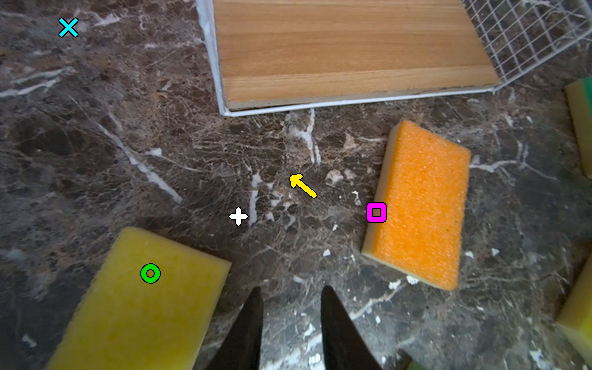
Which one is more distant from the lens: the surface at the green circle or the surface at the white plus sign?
The surface at the white plus sign.
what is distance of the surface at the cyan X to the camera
17.4 cm.
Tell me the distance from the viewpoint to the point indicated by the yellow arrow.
17.6 cm.
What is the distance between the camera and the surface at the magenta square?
16.7 cm.
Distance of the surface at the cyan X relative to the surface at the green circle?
20.6 cm.
